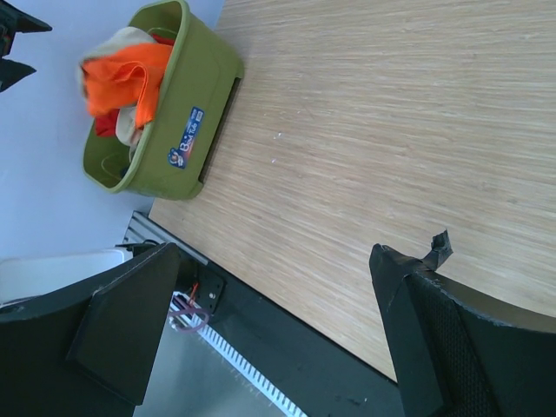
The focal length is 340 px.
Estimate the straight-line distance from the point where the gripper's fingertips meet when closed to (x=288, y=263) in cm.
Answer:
40.1

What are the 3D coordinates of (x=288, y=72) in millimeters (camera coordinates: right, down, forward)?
(18, -253, 632)

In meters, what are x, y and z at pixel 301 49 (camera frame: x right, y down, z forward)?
(0.040, -0.293, 0.625)

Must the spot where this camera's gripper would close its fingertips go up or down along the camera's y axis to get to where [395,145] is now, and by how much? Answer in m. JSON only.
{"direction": "up", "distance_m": 0.105}

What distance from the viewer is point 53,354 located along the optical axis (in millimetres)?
69

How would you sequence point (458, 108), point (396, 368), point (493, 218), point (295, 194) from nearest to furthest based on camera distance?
1. point (396, 368)
2. point (493, 218)
3. point (458, 108)
4. point (295, 194)

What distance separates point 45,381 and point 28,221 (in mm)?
822

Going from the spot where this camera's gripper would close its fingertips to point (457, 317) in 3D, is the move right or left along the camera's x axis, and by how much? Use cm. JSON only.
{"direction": "right", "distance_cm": 4.5}

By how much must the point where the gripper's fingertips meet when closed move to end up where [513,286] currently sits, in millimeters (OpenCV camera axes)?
(249, 64, 204)

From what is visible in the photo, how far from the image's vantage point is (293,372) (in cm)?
49.6

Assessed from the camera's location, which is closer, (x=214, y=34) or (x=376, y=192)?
(x=376, y=192)

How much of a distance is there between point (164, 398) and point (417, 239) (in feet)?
1.874

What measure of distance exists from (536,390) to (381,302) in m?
0.081

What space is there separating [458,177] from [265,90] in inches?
15.74

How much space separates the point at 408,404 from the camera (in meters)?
0.108

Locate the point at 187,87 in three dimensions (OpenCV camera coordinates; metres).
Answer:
(-0.166, -0.218, 0.611)

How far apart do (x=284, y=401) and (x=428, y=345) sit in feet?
1.542

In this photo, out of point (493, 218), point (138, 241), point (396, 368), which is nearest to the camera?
point (396, 368)

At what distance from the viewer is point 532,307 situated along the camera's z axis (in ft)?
1.117

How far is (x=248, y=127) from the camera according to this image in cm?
67.4

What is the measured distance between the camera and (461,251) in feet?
1.284

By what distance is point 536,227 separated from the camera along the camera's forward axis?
1.153ft

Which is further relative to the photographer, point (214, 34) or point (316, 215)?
point (214, 34)

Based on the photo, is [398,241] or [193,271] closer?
[398,241]

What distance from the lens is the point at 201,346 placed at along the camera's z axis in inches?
24.69

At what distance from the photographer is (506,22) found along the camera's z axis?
0.410 meters

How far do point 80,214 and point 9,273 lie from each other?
0.390m
